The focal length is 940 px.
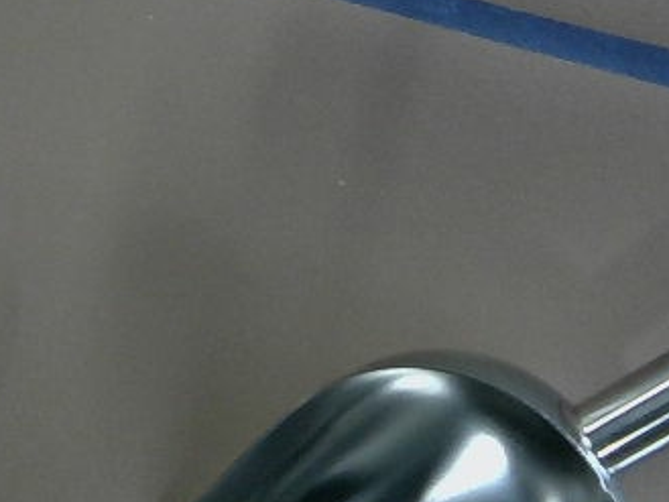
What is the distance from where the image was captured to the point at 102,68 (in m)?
0.279

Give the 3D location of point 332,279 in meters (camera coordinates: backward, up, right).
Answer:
(-0.277, -0.008, -0.001)

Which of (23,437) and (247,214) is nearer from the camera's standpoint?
(247,214)

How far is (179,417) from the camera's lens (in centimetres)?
29.0

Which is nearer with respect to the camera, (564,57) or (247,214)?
(564,57)

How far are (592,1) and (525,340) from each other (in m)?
0.097

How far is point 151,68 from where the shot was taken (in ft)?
0.909

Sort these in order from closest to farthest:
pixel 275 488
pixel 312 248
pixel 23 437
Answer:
pixel 275 488, pixel 312 248, pixel 23 437

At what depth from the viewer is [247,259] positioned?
0.918 ft

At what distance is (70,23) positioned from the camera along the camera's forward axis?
279mm

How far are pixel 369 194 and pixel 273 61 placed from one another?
4.8cm

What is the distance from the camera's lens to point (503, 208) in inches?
10.47

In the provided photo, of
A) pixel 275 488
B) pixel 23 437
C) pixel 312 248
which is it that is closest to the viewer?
pixel 275 488

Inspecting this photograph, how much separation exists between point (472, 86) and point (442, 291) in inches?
2.34

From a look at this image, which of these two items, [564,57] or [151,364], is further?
[151,364]

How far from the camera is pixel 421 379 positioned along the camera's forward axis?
0.236 m

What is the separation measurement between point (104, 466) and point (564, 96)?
177mm

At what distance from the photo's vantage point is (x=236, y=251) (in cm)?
28.0

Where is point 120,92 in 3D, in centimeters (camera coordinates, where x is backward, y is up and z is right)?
(-27.9, 4.8, -6.4)

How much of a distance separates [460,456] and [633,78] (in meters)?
0.112

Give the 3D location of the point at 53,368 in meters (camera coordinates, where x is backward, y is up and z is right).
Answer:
(-0.294, -0.036, -0.086)

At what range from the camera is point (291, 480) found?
0.832 feet

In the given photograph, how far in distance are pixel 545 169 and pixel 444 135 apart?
0.030 meters
